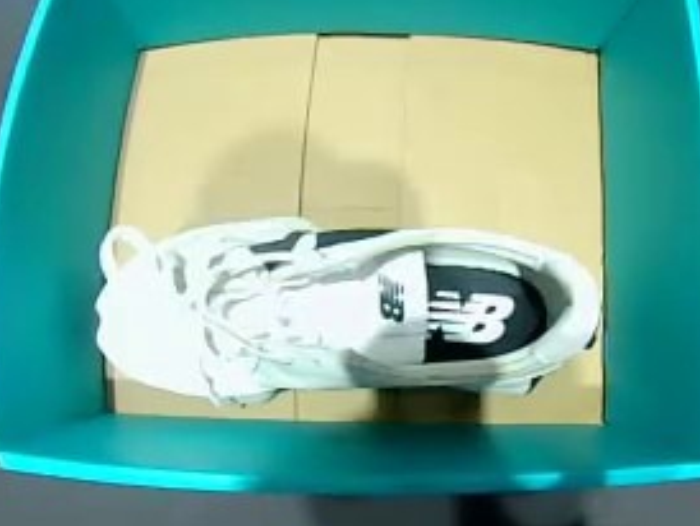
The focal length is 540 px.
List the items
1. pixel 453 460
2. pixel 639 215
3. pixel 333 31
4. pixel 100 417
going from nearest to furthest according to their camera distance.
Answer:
pixel 453 460
pixel 639 215
pixel 100 417
pixel 333 31

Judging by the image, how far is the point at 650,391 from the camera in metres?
0.267

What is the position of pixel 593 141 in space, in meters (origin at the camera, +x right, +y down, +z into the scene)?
(0.170, -0.094, 0.360)

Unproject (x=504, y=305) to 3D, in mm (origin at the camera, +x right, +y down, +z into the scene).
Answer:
(87, 23, 298)

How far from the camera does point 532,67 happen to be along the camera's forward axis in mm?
371

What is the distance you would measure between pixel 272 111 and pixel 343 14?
0.083 m

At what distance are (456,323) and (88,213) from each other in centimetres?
25.6

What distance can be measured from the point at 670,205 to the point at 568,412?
0.521 feet

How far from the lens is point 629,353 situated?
0.298m

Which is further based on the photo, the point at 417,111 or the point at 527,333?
the point at 417,111

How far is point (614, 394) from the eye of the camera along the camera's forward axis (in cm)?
31.7

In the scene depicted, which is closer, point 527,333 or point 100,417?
point 527,333

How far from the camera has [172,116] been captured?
38.0 centimetres

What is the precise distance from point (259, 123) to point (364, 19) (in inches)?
4.02

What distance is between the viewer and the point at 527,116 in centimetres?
36.6

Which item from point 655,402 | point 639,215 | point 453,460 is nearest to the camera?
point 453,460

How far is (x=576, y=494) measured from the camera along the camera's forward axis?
32.7cm

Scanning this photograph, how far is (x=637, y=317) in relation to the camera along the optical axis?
29.1 centimetres

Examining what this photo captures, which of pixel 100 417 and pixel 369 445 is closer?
pixel 369 445

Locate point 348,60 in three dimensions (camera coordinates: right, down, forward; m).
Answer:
(-0.008, -0.148, 0.379)

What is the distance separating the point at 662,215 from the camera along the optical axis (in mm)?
264

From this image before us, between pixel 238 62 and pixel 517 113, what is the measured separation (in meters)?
0.207

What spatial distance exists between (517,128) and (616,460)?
0.792 feet
